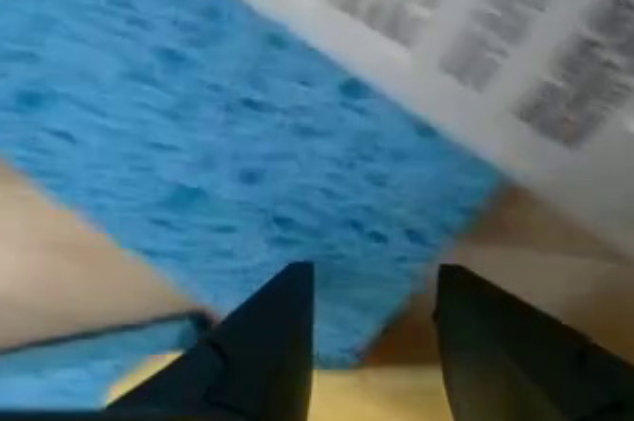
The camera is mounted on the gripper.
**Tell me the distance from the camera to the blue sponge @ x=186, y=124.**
Close to 10 centimeters.

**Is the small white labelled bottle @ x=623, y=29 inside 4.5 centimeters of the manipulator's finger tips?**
no

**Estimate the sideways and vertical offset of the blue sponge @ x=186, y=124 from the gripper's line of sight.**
Shift it 3 centimeters left and 3 centimeters up.

